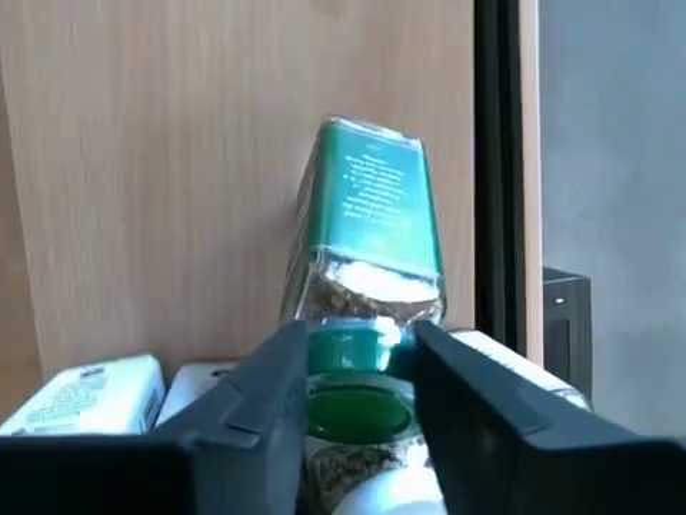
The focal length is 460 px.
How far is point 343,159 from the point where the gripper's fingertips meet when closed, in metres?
0.058

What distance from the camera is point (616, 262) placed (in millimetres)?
1194

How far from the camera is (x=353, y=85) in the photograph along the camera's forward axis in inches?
7.93

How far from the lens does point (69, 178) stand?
18.4 cm

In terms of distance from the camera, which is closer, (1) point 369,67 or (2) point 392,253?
(2) point 392,253

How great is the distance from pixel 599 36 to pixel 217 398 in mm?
1336

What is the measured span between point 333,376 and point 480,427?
34 mm

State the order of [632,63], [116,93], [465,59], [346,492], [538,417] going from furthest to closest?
[632,63], [465,59], [116,93], [346,492], [538,417]

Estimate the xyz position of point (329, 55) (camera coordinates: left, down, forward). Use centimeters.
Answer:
(0.6, -8.7, 19.8)

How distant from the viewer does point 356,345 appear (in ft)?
0.318

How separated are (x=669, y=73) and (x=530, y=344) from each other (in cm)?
123.1

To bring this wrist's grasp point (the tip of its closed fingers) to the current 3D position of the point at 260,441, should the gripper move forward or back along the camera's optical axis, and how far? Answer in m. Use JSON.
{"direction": "back", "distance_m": 0.054}

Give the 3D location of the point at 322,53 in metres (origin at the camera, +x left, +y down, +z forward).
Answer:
(0.009, -0.087, 0.197)

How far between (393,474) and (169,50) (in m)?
0.176

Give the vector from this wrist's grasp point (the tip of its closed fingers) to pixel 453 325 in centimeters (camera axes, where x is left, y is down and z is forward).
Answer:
(-4.8, 1.3, 11.3)

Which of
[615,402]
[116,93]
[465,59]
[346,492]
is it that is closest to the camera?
[346,492]

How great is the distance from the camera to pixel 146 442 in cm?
3.4

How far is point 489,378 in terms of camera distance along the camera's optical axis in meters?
0.075

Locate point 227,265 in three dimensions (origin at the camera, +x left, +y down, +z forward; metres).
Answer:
(0.050, 0.003, 0.200)

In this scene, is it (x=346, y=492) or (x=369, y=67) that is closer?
(x=346, y=492)

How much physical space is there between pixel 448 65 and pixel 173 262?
149 millimetres

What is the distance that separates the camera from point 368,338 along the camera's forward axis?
98mm

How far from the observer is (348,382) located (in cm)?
9.7

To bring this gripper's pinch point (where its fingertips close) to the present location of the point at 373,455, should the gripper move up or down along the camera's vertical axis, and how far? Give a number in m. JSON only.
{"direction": "down", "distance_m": 0.031}

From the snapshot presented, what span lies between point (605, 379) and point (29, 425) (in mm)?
1368

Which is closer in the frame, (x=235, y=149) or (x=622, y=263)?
(x=235, y=149)

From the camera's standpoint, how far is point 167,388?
7.86 inches
